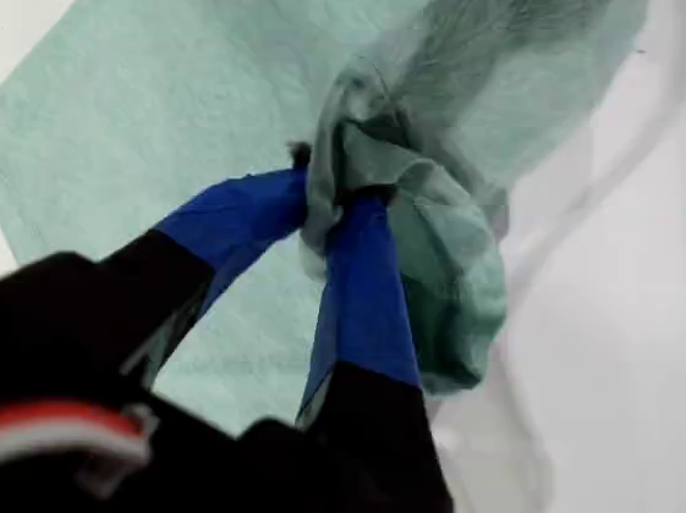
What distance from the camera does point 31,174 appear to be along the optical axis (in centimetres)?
33.6

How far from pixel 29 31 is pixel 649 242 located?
0.314 metres

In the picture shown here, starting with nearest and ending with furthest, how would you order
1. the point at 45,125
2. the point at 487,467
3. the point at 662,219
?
the point at 662,219, the point at 487,467, the point at 45,125

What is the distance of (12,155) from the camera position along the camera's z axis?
1.112 ft

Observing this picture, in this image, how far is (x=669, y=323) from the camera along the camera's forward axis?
0.234m

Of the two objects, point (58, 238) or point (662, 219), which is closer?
point (662, 219)

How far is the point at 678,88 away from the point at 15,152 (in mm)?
327

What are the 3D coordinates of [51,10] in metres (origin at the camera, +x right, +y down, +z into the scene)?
(-0.149, -0.126, 0.306)

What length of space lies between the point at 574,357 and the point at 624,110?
100 millimetres

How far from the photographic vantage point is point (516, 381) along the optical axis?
0.859 feet

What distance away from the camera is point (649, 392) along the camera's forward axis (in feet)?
0.797

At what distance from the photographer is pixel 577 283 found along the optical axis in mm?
243

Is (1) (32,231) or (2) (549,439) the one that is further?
(1) (32,231)

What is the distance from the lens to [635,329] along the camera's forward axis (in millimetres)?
240

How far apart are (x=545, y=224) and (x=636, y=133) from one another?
0.046 metres

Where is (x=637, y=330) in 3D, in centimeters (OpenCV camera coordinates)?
(11.6, 2.9, 23.9)

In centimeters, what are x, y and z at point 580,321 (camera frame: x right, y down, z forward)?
(9.6, 2.7, 24.6)

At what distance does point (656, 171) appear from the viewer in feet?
0.735

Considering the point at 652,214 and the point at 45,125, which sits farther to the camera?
the point at 45,125

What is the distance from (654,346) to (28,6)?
1.107 ft

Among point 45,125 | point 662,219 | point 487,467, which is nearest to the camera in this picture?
point 662,219

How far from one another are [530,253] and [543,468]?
0.317ft

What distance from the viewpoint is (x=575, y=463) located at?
0.261 meters
